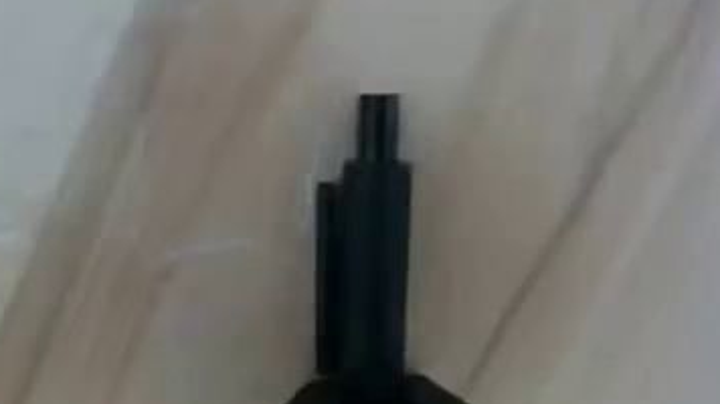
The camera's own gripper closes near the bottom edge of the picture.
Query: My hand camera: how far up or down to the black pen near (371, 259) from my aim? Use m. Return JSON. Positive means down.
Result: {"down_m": -0.032}
